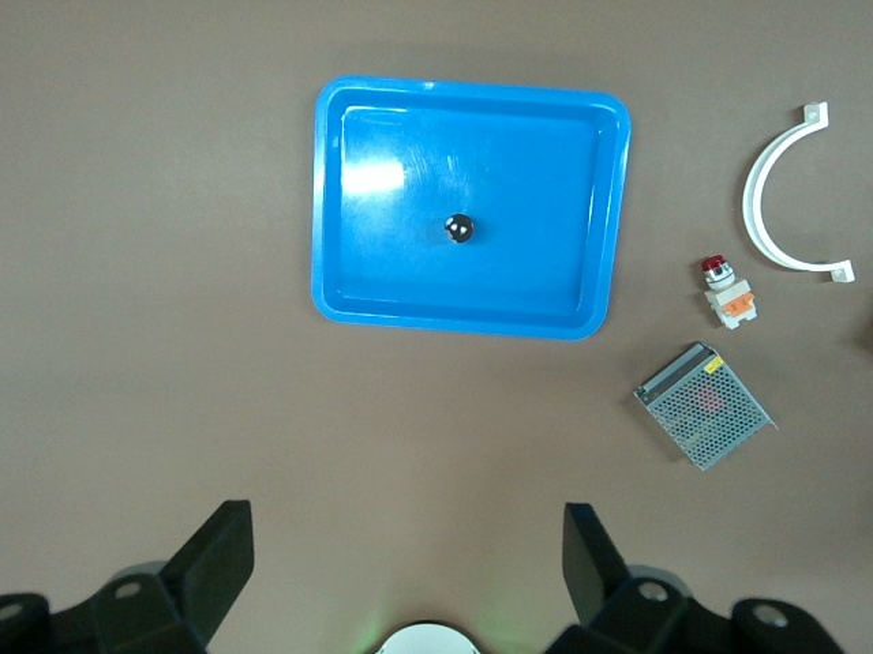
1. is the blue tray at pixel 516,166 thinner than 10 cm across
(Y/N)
N.
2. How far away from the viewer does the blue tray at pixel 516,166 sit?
Estimated at 58.8 cm.
